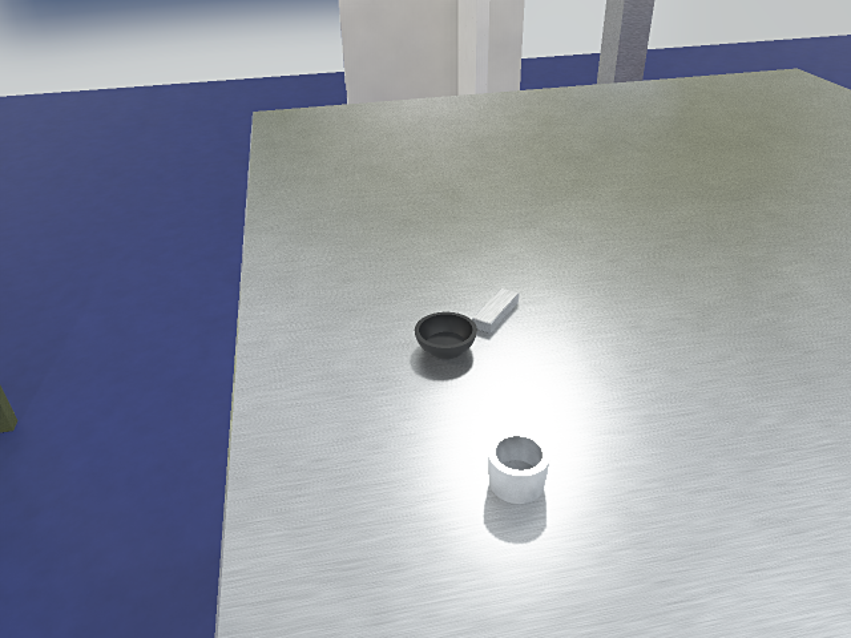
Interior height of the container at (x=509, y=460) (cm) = 2.1 cm
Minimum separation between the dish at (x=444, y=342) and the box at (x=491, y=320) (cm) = 1.2 cm
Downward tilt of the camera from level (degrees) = 34 deg
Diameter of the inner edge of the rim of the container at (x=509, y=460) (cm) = 2.9 cm
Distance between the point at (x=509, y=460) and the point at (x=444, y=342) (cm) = 14.0 cm
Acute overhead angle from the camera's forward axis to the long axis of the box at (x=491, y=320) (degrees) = 32 deg
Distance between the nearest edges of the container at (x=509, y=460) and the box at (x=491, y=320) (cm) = 14.5 cm
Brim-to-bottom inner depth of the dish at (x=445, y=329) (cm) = 1.4 cm
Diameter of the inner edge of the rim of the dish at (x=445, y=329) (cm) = 4.4 cm
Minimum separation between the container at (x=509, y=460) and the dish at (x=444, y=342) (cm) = 10.7 cm
